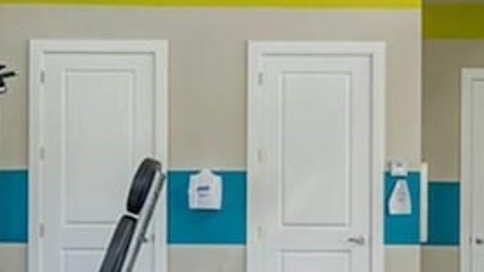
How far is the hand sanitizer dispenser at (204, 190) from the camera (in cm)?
728.1
